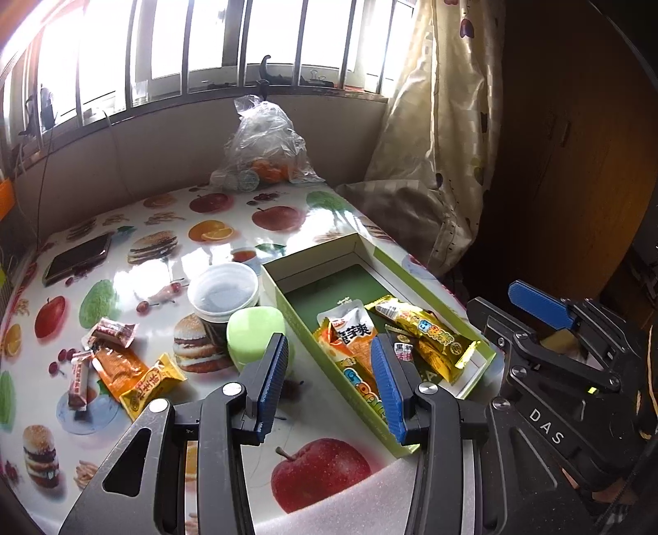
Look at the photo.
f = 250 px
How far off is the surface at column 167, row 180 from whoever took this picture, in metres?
Roughly 0.492 m.
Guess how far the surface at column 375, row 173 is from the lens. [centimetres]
Its depth is about 71.5 cm.
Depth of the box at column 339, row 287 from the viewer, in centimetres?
Approximately 31.8 cm.
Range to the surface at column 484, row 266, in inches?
About 32.4 in from the camera.
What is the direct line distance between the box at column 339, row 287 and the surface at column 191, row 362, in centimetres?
19.6 cm or so.
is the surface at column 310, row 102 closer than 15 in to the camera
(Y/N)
N.
